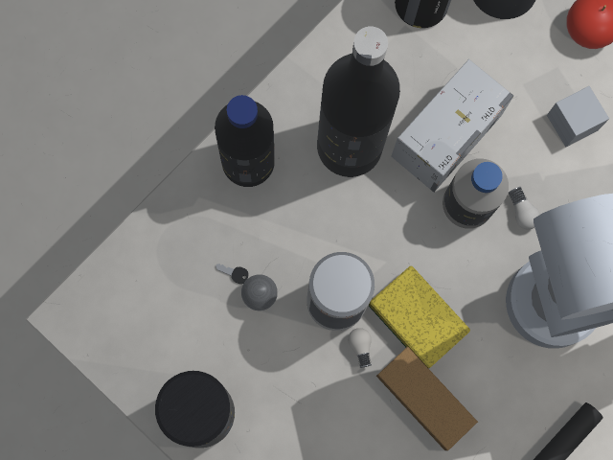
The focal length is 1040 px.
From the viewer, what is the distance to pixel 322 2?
1.918m

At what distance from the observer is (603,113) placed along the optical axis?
116.9 centimetres

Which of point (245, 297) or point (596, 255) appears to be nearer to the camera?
point (596, 255)

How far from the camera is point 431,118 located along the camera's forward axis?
1.134 metres

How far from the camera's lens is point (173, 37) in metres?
1.897

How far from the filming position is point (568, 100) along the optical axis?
1.171 m

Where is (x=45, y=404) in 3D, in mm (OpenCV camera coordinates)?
(-438, 294, 1748)

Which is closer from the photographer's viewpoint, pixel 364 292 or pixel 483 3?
pixel 364 292

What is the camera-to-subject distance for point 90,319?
115.0 cm

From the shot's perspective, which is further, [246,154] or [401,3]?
[401,3]

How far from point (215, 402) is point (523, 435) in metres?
0.347

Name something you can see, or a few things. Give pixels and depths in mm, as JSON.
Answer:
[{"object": "key", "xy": [235, 273], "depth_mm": 1161}, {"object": "sponge", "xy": [419, 316], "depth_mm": 1133}]

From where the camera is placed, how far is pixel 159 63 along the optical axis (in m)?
1.885

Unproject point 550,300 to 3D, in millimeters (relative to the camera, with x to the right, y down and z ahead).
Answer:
(243, 70, 1040)

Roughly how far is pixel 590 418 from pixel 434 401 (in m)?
0.167

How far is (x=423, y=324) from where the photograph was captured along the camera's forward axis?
1131 mm

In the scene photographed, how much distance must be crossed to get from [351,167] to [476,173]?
149mm

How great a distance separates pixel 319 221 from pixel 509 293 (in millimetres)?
226
